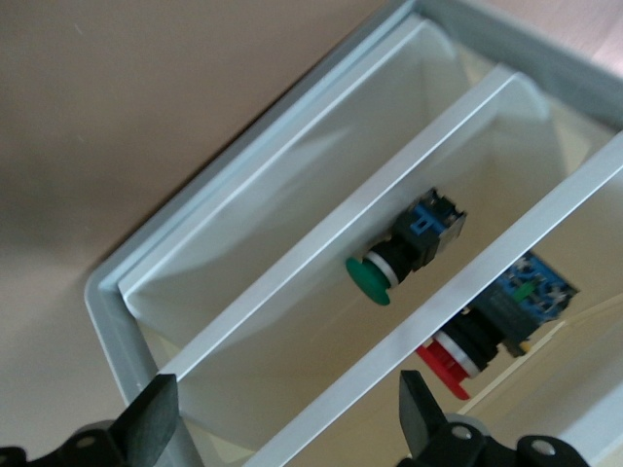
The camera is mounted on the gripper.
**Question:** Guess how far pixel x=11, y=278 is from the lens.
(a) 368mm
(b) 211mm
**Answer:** b

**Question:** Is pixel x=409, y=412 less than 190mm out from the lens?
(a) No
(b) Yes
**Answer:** b

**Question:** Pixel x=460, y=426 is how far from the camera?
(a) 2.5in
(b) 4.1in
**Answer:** b

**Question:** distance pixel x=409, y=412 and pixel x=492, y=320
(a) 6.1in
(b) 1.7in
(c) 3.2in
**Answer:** c

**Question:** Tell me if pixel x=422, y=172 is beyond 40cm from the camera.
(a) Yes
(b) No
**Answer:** b

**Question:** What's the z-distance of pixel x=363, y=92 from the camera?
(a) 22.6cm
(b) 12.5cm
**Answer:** a

